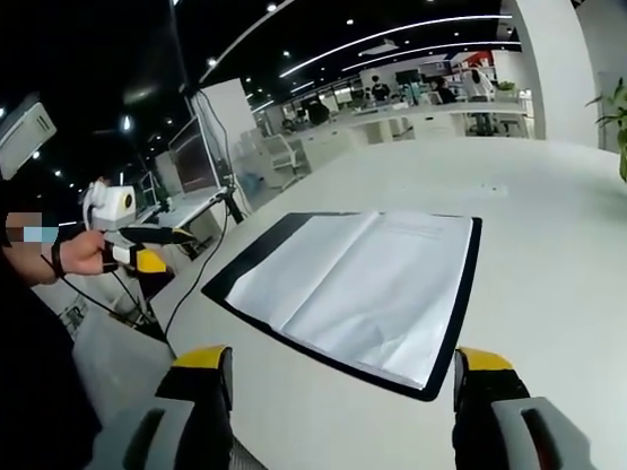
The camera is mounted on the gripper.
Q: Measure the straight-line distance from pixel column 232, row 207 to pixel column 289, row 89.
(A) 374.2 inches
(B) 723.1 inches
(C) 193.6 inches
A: (C)
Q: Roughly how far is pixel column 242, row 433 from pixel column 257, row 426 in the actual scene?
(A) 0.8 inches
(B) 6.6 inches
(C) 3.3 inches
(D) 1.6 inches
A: (A)
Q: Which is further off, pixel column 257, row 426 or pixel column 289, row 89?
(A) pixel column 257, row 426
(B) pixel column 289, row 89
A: (B)
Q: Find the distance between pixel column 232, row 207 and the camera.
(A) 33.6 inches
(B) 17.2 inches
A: (A)
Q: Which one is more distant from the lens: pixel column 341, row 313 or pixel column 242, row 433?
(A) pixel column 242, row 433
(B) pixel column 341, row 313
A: (B)
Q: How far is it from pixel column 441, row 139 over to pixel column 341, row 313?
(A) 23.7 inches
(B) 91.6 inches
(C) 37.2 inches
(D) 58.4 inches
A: (C)
